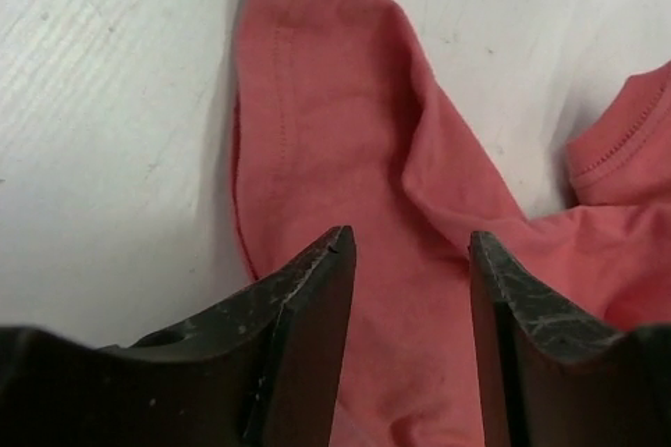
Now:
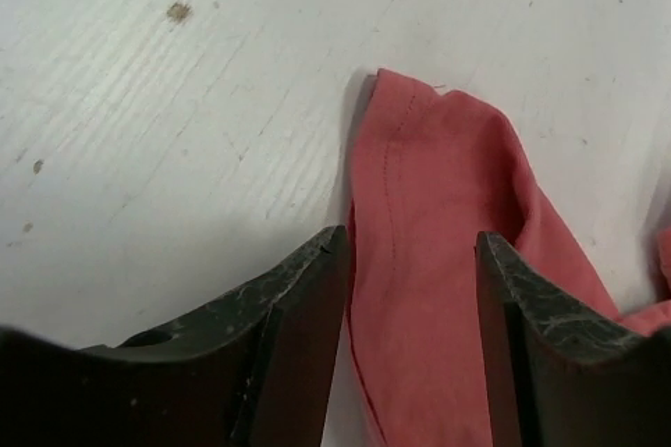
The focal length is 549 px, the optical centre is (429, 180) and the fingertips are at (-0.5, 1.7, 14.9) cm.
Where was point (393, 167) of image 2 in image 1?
[283, 54]
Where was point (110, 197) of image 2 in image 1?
out of view
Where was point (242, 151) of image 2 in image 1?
[113, 22]
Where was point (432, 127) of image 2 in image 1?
[325, 15]
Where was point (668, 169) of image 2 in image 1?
[576, 83]
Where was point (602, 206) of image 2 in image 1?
[509, 116]
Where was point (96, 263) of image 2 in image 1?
out of view
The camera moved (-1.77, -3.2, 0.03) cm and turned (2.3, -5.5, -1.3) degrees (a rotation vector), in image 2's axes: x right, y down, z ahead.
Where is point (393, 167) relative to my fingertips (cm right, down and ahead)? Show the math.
Match in image 1: (283, 54)
Lens distortion: small
Corrected for the turn = (283, 54) rotated by (-2.3, 5.5, 1.3) degrees = (342, 77)
Disparity in y = 77 - 167 = -90 px
Pixels from centre = 77 - 180 = -103 px
Depth = (focal length * move down - pixels from centre * move ahead) / disparity = (549 * (-3.2) - (-103) * 0.03) / (-90) = (-1756.8 - (-3.09)) / (-90) = -1753.71 / (-90) = 19.5 cm
Right of the camera = (x - centre x) * depth / focal length = (393 - 429) * 19.5 / 549 = -1.3 cm
Down from the camera = (y - centre y) * depth / focal length = (167 - 180) * 19.5 / 549 = -0.5 cm
Offset = (right, down, depth) - fingertips = (-1.3, -0.5, 19.5) - (-0.5, 1.7, 14.9) = (-0.8, -2.2, 4.6) cm
Is that point where the fingertips would close? no
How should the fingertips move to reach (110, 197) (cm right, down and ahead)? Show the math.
Match in image 1: out of view, so can't triangulate
Estimated depth: about 14.3 cm
Right of the camera = (x - centre x) * depth / focal length = (110 - 429) * 14.3 / 549 = -8.3 cm
Down from the camera = (y - centre y) * depth / focal length = (197 - 180) * 14.3 / 549 = 0.4 cm
Offset = (right, down, depth) - fingertips = (-8.3, 0.4, 14.3) - (-0.5, 1.7, 14.9) = (-7.8, -1.3, -0.6) cm
Is that point where the fingertips would close? no
